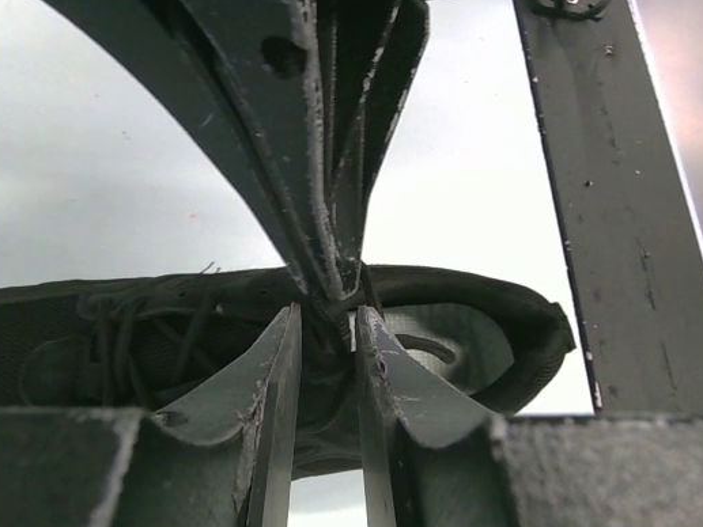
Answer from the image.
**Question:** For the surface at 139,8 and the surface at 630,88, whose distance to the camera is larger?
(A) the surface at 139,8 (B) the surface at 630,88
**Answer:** (B) the surface at 630,88

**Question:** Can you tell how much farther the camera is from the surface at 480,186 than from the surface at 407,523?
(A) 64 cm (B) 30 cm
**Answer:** (B) 30 cm

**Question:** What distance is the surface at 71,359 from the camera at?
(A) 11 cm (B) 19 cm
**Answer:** (B) 19 cm

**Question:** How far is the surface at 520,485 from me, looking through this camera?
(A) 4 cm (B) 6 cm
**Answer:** (A) 4 cm

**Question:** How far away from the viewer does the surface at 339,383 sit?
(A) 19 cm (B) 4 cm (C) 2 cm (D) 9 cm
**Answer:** (A) 19 cm

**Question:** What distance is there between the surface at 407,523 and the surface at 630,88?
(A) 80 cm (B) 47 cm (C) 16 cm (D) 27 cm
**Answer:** (B) 47 cm

